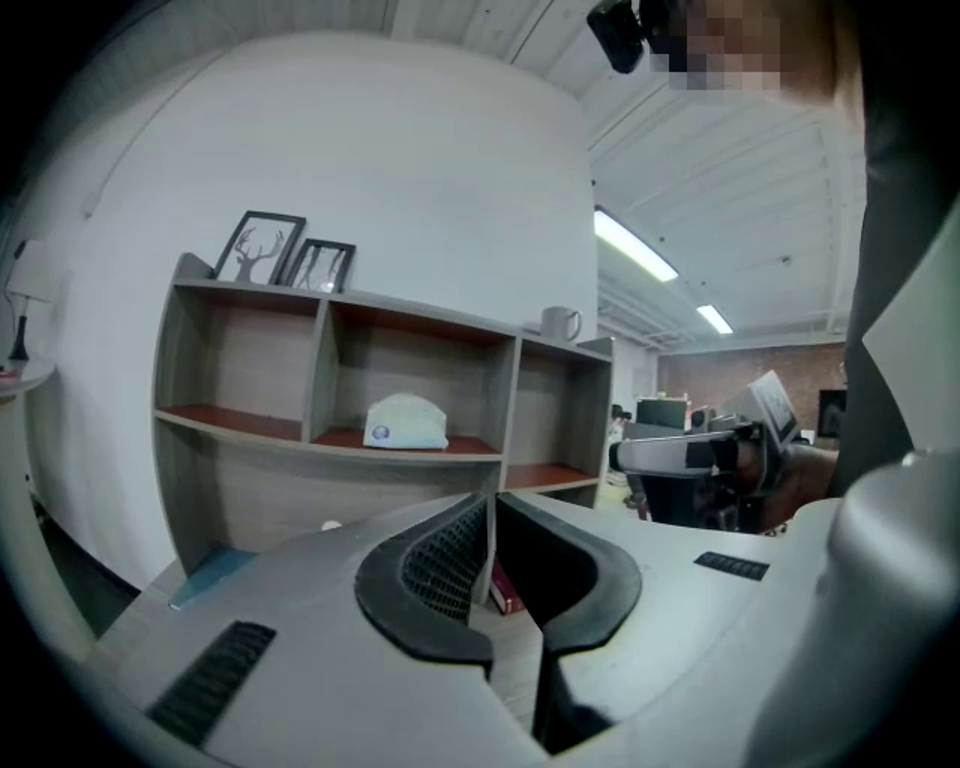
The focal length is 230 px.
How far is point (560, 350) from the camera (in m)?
0.44
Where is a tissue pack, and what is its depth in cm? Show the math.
Position in the image: (407, 423)
Edge pixels: (366, 421), (446, 421)
Span in the image = 446 - 366 = 80 px
Physical span ≈ 12.4 cm
Depth = focal length × physical span / span in the image = 230 × 12.4 / 80 = 35.6 cm
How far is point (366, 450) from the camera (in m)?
0.29
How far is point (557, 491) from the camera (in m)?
0.56
